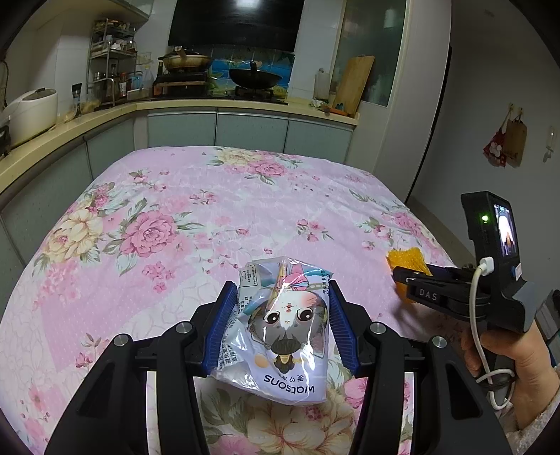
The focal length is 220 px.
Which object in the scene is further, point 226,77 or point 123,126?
point 226,77

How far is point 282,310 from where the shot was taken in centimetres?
9.7

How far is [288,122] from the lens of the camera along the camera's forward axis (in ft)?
3.354

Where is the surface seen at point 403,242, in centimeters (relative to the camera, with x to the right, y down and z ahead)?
(19.0, 2.1, 29.7)

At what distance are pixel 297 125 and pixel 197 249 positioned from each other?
995 millimetres

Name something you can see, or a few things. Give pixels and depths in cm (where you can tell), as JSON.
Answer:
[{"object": "kitchen counter", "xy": [243, 104], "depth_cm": 92.9}, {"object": "floral tablecloth", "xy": [172, 217], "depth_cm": 26.1}, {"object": "clear plastic packet", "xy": [283, 338]}]

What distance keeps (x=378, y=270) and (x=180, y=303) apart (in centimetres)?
22.3

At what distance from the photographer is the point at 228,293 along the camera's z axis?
9.9cm

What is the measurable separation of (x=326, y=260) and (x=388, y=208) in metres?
0.227

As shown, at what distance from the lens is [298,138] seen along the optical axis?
108.2 centimetres

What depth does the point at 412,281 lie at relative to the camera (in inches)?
6.54

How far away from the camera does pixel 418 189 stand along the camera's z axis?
214.8 cm

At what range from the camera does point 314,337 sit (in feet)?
0.288

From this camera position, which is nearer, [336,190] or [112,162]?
[336,190]

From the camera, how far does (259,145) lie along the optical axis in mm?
1067

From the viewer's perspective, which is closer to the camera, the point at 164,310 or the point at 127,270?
the point at 164,310

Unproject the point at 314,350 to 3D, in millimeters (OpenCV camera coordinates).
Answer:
(15, 53, 84)

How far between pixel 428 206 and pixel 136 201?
255.0cm
